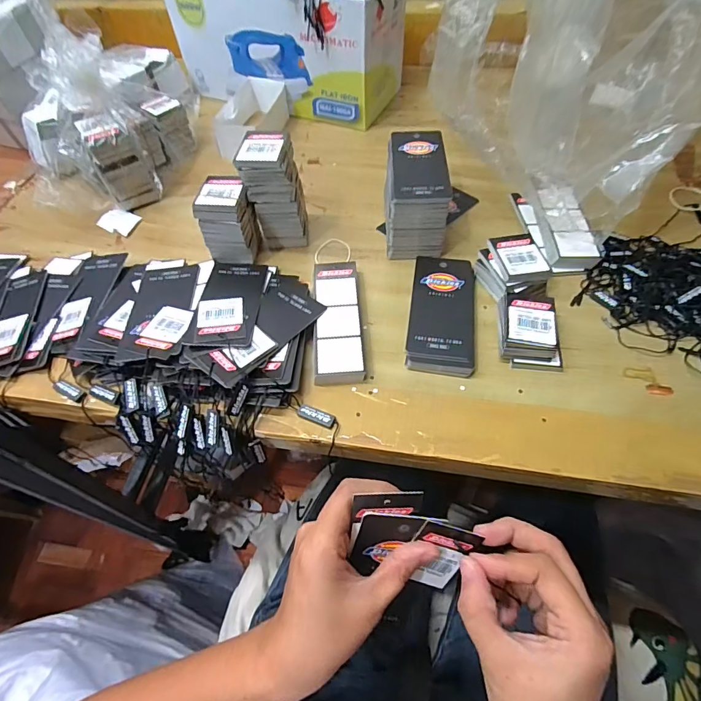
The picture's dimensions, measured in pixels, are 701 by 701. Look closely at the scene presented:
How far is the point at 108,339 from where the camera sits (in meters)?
0.33

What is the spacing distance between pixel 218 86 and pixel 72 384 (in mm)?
466

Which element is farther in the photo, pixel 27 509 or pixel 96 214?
pixel 27 509

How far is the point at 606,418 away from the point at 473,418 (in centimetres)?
9.4

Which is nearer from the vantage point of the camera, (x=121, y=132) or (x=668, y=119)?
(x=668, y=119)

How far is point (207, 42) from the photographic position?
0.54 metres

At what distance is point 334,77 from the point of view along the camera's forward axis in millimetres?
503

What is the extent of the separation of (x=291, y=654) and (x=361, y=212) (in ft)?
1.25

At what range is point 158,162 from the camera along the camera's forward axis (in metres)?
0.50

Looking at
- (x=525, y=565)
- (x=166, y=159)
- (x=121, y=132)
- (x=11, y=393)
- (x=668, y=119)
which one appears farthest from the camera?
(x=166, y=159)

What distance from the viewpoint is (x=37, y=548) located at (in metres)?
1.12

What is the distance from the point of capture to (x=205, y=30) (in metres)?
0.52

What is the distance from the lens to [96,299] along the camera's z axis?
14.50 inches

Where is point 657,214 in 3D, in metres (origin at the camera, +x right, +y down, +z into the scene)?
(0.308, -0.137, 0.423)

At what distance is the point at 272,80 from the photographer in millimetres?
546

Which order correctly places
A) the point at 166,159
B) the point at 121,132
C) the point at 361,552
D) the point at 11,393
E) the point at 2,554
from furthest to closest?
the point at 2,554, the point at 166,159, the point at 121,132, the point at 11,393, the point at 361,552

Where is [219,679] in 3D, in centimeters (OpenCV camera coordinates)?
(-7.2, 18.2, 23.2)

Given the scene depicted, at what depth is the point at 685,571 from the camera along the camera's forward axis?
744 mm

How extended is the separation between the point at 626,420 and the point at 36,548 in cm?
141.5

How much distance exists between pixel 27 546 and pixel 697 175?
1.58 m

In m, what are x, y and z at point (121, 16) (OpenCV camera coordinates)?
(-0.371, -0.541, 0.681)

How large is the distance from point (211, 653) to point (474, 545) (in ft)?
0.55
